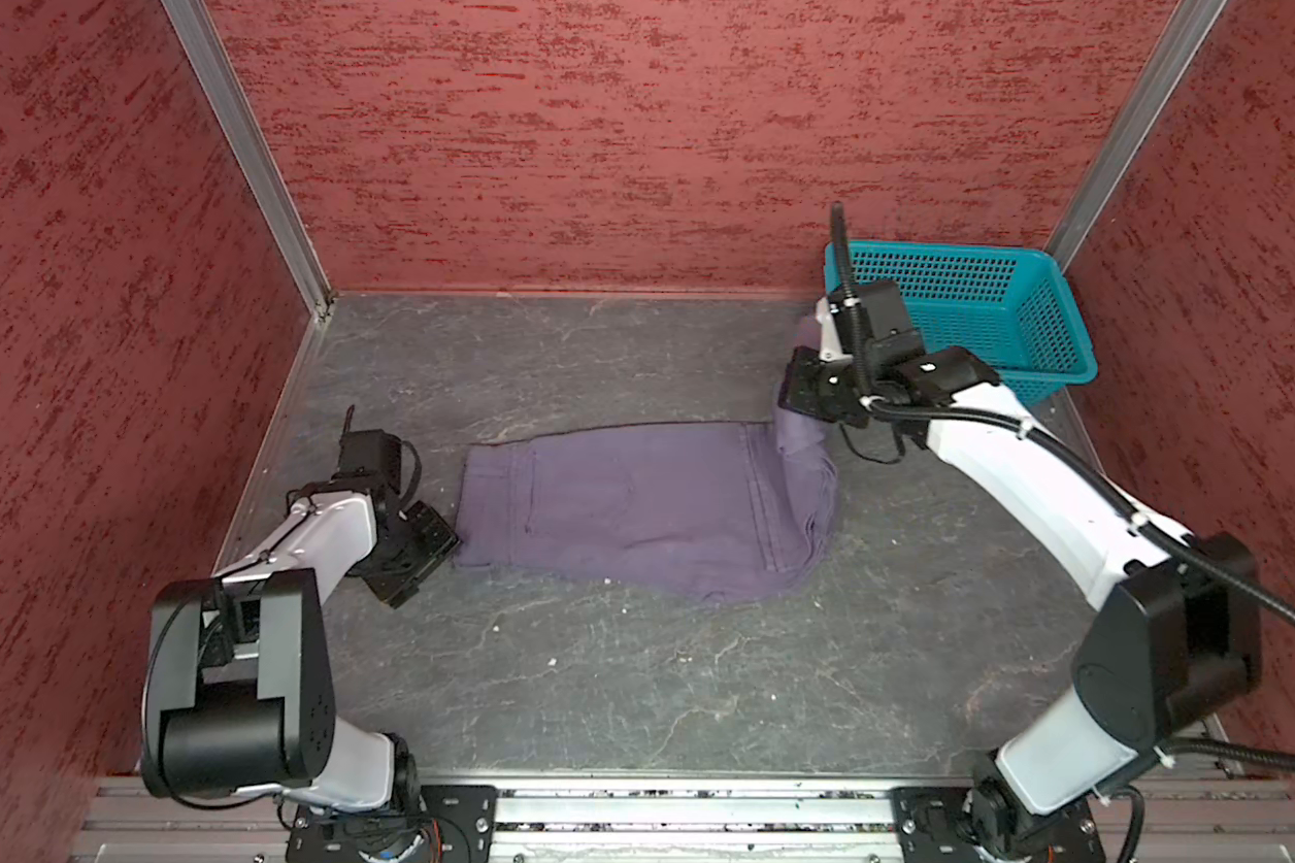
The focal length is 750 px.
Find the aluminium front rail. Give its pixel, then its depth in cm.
(657, 840), 75.1 cm
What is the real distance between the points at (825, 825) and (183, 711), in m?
0.626
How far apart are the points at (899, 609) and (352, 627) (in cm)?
65.8
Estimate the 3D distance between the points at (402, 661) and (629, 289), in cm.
67.7
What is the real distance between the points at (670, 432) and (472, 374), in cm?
31.9
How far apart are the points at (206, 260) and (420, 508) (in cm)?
44.2
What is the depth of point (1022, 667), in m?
0.866
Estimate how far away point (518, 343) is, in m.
1.183
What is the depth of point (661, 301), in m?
1.248
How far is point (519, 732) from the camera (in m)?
0.815
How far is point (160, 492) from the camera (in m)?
0.869
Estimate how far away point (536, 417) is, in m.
1.089
